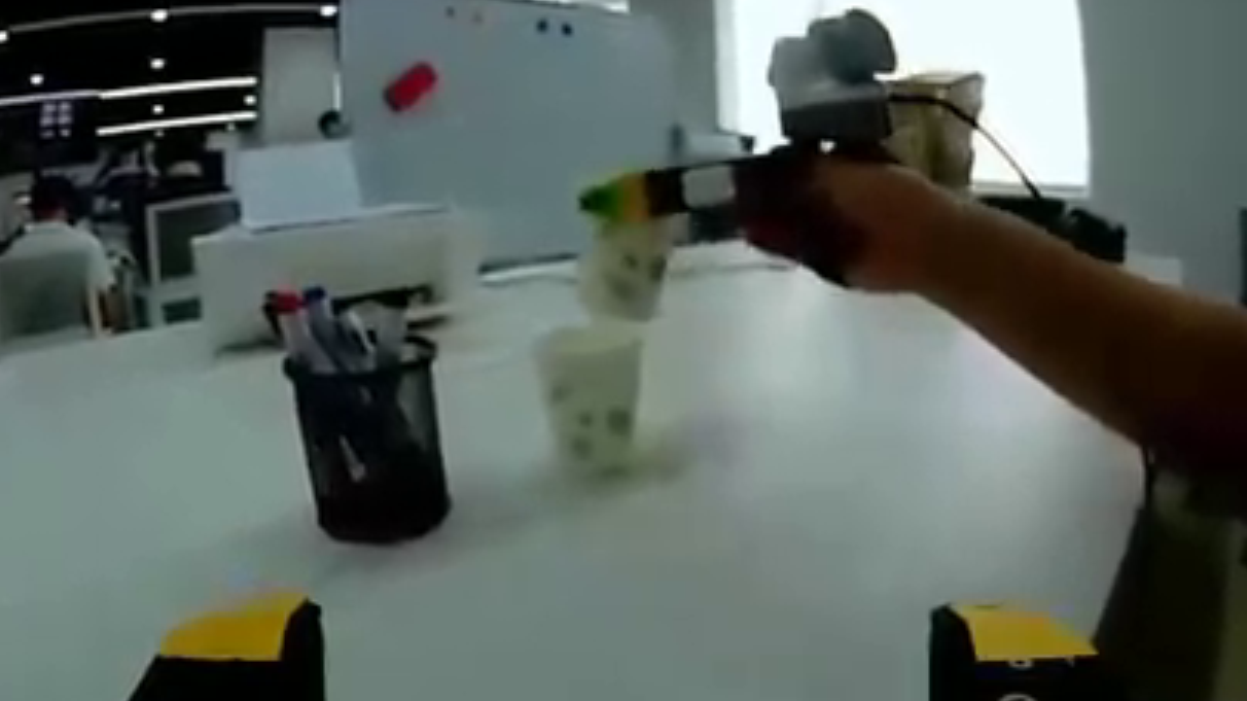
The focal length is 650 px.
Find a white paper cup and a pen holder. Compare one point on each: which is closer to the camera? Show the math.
White paper cup: at (588, 362), depth ~ 38.3 cm
Pen holder: at (375, 449), depth ~ 31.8 cm
Depths: 31.8 < 38.3
Answer: pen holder
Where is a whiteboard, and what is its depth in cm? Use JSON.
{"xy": [550, 100], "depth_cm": 142.2}
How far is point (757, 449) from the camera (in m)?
0.434
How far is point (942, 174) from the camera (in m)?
1.508
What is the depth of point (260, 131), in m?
4.935
